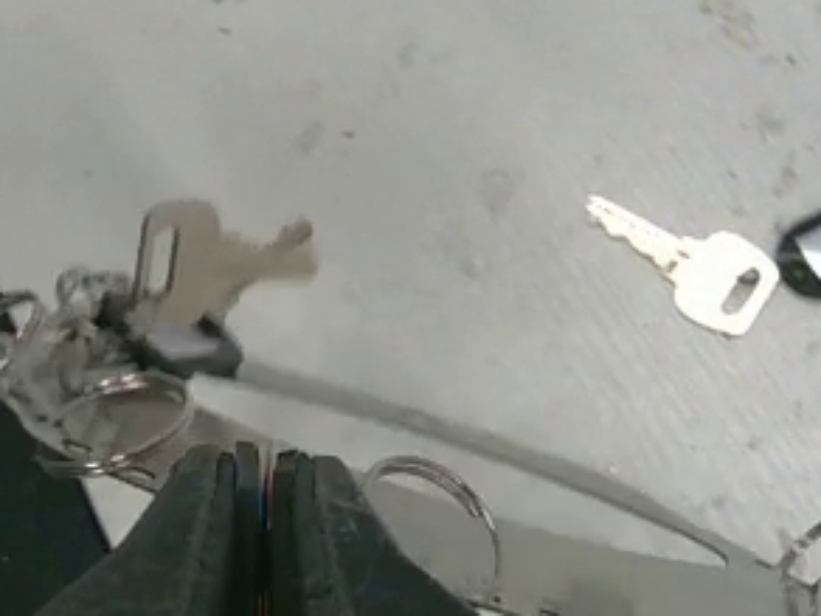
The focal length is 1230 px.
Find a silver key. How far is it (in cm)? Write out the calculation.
Location: (721, 271)
Opposite edges: (589, 215), (765, 303)
Apparent size = √((765 - 589)² + (303 - 215)²) = 197 px
Physical size ≈ 5.1 cm
Depth = focal length × physical size / apparent size = 1230 × 5.1 / 197 = 31.8 cm
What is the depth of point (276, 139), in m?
0.371
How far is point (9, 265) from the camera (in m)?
0.385
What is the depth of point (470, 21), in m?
0.363
